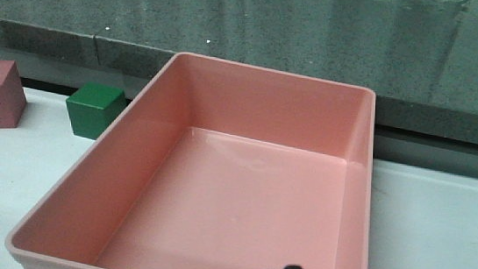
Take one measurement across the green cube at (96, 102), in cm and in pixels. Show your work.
Actual span ≈ 6.8 cm
Edges: (73, 128), (111, 87)
Apparent span = √((111 - 73)² + (128 - 87)²) = 56 px
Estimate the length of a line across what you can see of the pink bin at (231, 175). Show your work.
Actual span ≈ 23.9 cm
Edges: (62, 178), (368, 240)
Apparent span = √((368 - 62)² + (240 - 178)²) = 312 px
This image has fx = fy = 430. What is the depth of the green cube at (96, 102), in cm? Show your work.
Distance = focal length · actual span / apparent span = 430 · 6.8 / 56 = 52.2 cm
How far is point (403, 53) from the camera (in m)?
0.616
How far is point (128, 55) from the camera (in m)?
0.537
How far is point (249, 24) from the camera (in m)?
0.626
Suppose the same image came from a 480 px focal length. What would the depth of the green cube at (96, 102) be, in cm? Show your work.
Distance = focal length · actual span / apparent span = 480 · 6.8 / 56 = 58.3 cm
